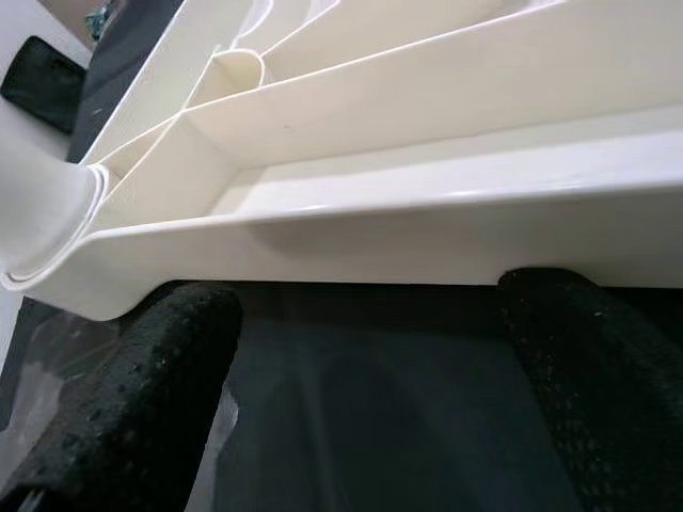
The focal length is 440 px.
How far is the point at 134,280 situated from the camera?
0.155m

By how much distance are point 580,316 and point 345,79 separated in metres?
0.097

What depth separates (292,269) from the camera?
0.114m

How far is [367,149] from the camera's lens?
0.150 metres

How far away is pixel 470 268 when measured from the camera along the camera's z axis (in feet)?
0.313

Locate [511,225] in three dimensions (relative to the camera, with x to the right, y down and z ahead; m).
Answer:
(0.029, -0.006, 0.076)

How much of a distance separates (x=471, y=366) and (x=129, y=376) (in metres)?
0.075

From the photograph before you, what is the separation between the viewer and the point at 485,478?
89mm

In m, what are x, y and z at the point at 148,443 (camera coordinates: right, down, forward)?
(-0.027, 0.025, 0.058)

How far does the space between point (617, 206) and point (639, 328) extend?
0.76 inches

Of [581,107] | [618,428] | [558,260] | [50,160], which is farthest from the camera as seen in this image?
[50,160]

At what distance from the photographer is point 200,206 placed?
0.603ft

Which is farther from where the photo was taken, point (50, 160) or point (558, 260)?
point (50, 160)

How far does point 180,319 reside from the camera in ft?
0.246

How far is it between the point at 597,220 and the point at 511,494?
5.6 centimetres

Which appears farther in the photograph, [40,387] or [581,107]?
[40,387]

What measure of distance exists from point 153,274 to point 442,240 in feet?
0.351

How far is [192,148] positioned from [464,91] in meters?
0.109

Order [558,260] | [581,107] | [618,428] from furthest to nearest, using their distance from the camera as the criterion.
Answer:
[581,107] → [558,260] → [618,428]

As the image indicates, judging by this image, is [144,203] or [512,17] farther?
[144,203]

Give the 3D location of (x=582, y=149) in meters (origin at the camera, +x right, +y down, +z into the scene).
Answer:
(0.061, -0.028, 0.112)

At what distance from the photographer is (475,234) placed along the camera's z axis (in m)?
0.082

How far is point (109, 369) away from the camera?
6.3 centimetres
